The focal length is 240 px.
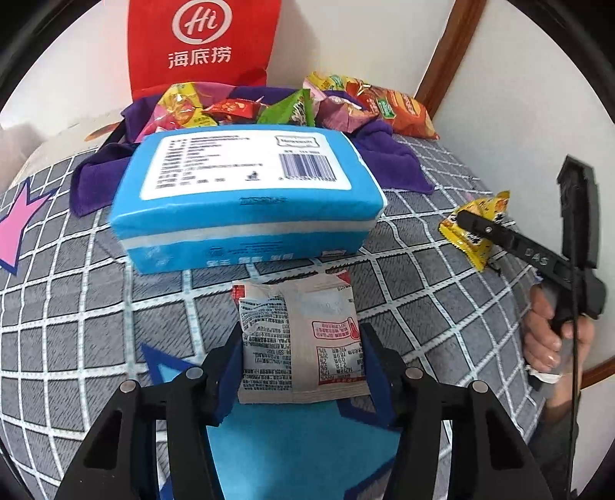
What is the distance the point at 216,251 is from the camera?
5.15 inches

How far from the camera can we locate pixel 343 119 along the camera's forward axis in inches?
9.77

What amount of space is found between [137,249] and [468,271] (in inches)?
10.70

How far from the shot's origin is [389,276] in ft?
0.55

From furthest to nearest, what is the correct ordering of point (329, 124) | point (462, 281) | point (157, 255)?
1. point (329, 124)
2. point (462, 281)
3. point (157, 255)

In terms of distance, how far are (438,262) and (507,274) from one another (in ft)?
0.41

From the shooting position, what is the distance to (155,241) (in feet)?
0.36

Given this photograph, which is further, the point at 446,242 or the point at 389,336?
the point at 446,242

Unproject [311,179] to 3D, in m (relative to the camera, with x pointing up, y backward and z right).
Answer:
(0.048, -0.122, 0.004)

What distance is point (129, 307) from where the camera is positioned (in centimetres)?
11.6

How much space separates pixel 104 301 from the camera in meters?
0.11

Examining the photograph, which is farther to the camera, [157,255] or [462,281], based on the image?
[462,281]

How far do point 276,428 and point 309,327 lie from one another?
0.06 meters

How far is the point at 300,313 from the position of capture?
112mm

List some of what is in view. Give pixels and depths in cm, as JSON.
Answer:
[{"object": "blue tissue pack", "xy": [246, 195], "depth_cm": 10.8}, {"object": "white snack packet", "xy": [300, 339], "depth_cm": 10.6}]

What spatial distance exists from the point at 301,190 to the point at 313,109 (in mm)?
165

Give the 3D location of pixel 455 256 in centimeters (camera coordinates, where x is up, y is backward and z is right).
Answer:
(1.0, -20.1, 15.1)

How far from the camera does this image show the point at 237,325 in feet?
0.36
